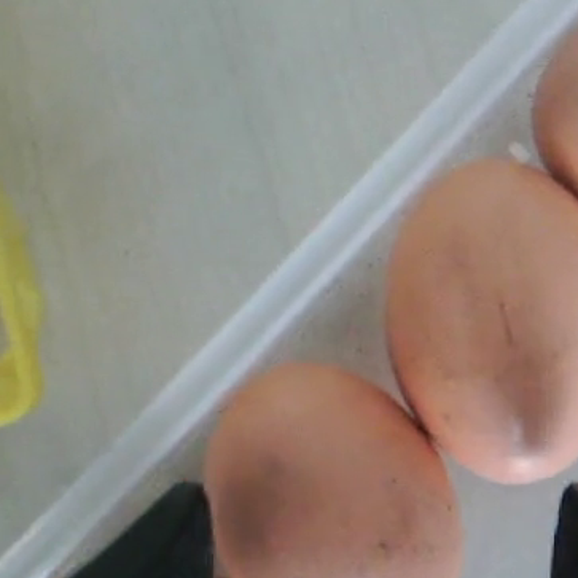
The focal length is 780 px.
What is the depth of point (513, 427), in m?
0.127
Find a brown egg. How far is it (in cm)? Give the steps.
Pixel: (507, 306)
Opposite edges: (505, 161), (505, 483)
Span in the image = 483 - 161 = 322 px
Real span ≈ 5.5 cm
Depth = focal length * real span / span in the image = 780 * 5.5 / 322 = 13.3 cm
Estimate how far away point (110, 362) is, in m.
0.165
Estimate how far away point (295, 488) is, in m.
0.126
